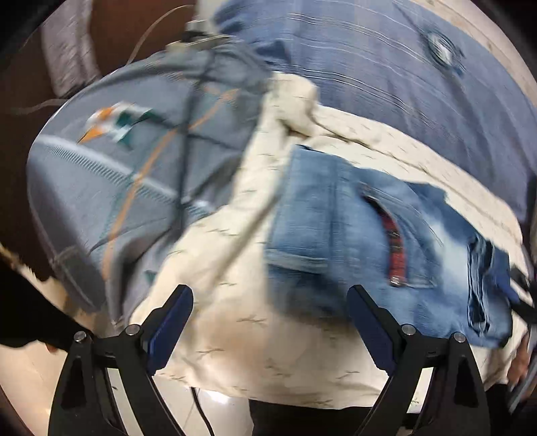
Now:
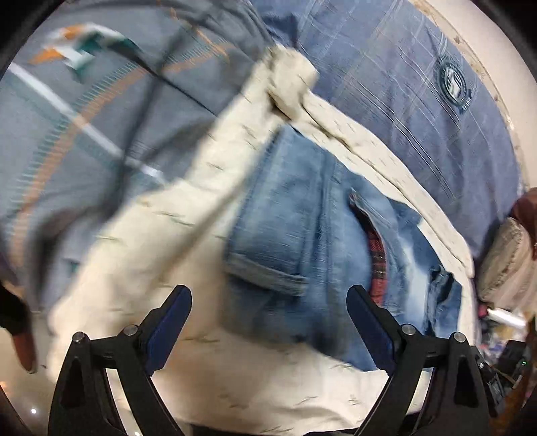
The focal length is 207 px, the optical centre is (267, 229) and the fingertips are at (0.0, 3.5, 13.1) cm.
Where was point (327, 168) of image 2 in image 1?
[335, 171]
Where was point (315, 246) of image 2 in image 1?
[331, 234]
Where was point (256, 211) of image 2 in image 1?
[281, 216]
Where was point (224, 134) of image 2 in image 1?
[251, 165]
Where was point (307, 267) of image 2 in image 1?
[326, 251]
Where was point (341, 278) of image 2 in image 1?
[358, 257]
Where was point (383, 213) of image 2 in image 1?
[400, 197]
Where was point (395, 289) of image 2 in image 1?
[419, 263]
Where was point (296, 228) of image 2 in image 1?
[313, 223]
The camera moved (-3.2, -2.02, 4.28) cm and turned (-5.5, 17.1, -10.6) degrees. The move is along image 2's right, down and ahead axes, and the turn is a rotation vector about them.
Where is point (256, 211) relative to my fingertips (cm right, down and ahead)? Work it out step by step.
Same point in image 1: (281, 216)
Lens distortion: small
Corrected for the turn = (281, 216) rotated by (5.5, -17.1, 10.6) degrees = (223, 192)
Parallax in x = 223 - 256 = -33 px
Pixels from centre = 223 - 267 = -44 px
Depth = (focal length * move right - pixels from centre * move ahead) / parallax = (207 * (-3.2) - (-44) * 4.28) / (-33) = (-662.4 - (-188.32)) / (-33) = -474.08 / (-33) = 14.4 cm
Right of the camera = (x - centre x) * depth / focal length = (256 - 267) * 14.4 / 207 = -0.8 cm
Down from the camera = (y - centre y) * depth / focal length = (211 - 229) * 14.4 / 207 = -1.3 cm
From the fingertips = (right, down, depth) - fingertips = (-0.8, -1.3, 14.4) - (0.0, 3.5, 13.1) = (-0.8, -4.8, 1.3) cm
Between the fingers? no
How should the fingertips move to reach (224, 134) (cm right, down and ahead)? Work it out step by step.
Same point in image 1: (251, 165)
Lens distortion: too large to triangulate
Depth ≈ 19.0 cm
Right of the camera ≈ -4.4 cm
Down from the camera ≈ -9.7 cm
From the fingertips = (right, down, depth) - fingertips = (-4.4, -9.7, 19.0) - (0.0, 3.5, 13.1) = (-4.4, -13.2, 5.9) cm
Between the fingers? no
